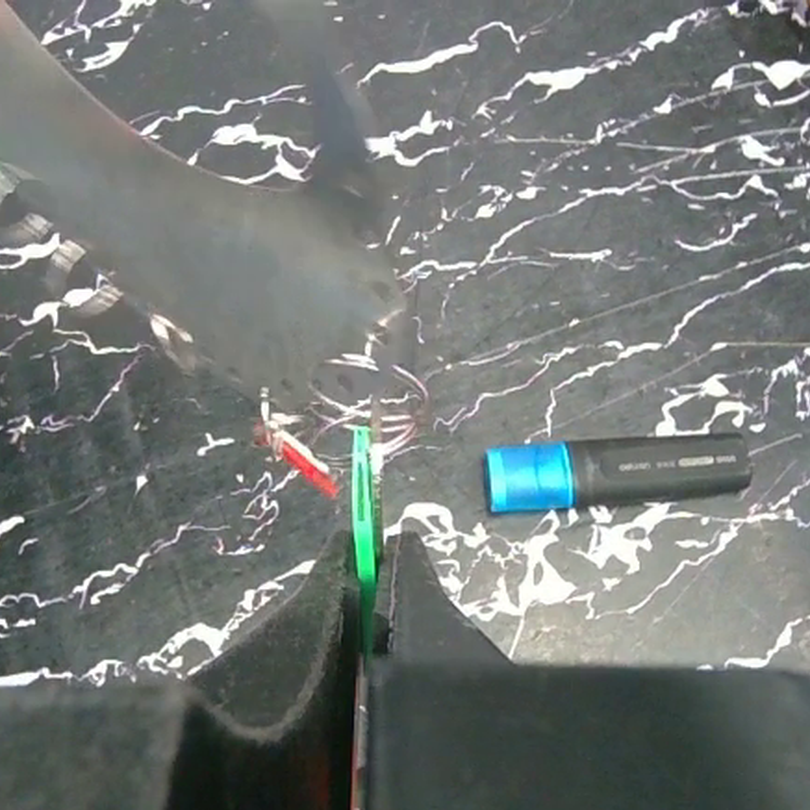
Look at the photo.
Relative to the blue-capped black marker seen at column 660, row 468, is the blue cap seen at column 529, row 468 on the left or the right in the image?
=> Left.
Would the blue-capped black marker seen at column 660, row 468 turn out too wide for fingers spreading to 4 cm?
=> No.
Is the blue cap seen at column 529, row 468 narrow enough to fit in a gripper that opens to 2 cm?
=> No.
